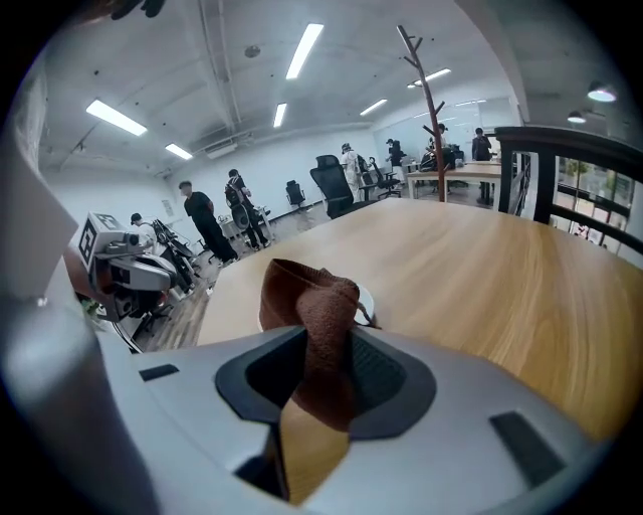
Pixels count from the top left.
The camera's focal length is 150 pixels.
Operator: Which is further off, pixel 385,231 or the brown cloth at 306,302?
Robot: pixel 385,231
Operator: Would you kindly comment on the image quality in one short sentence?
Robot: The view is brightly lit, with strong wide-angle distortion and dark corners.
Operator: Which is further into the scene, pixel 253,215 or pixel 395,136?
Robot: pixel 395,136
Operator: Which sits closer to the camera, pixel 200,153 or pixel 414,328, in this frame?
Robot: pixel 414,328
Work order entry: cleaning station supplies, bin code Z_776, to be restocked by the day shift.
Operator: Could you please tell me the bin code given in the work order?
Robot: Bin code Z_776
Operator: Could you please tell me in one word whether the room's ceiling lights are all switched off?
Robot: No
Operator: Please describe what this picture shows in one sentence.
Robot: A gripper holds a brown cloth over a white dish on a wooden table, with several people, office chairs and equipment in a bright white room behind.
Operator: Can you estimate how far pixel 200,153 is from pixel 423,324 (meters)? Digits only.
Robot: 6.41
